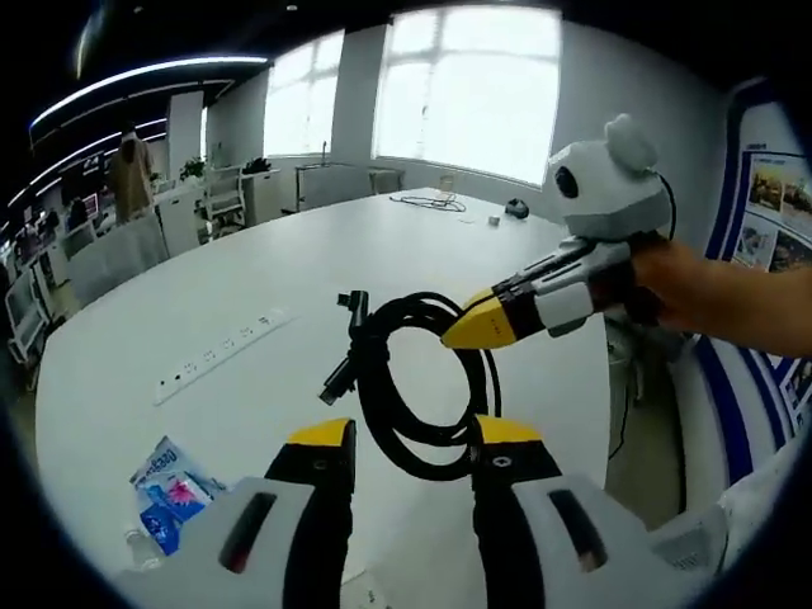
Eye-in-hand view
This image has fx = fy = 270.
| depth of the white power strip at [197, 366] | 317 millimetres |
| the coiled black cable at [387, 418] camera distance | 109 millimetres |
